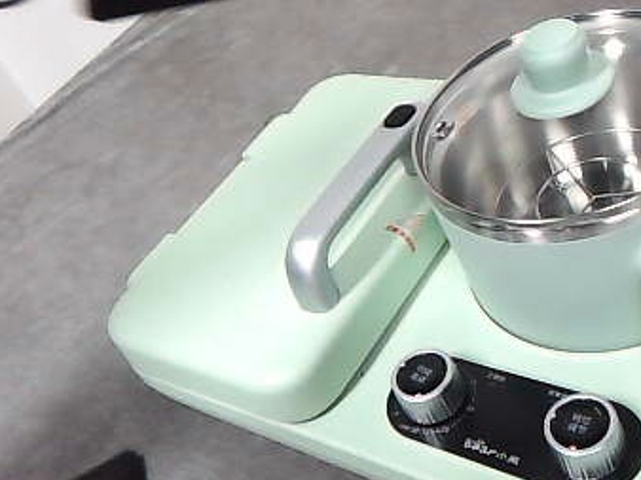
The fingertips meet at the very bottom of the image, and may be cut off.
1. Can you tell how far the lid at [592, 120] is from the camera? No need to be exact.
41 cm
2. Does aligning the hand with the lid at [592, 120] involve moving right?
yes
